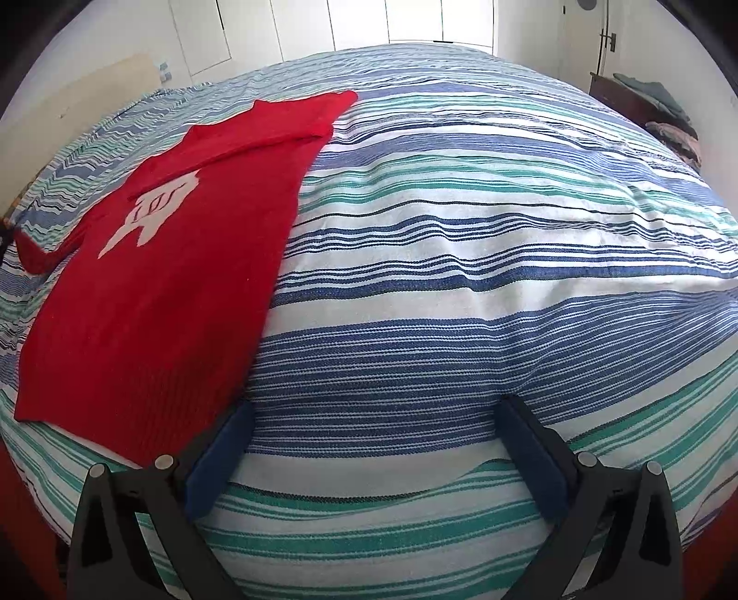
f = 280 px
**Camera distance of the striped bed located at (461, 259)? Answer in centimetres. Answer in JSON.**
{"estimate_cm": 13.9}

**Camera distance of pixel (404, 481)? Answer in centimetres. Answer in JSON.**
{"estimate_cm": 8.4}

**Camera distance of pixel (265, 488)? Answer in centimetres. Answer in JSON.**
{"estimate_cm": 8.5}

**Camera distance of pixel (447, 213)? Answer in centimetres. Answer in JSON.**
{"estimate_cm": 15.8}

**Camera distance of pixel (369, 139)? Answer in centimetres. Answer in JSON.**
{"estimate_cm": 23.7}

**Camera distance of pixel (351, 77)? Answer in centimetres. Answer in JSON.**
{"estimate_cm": 43.1}

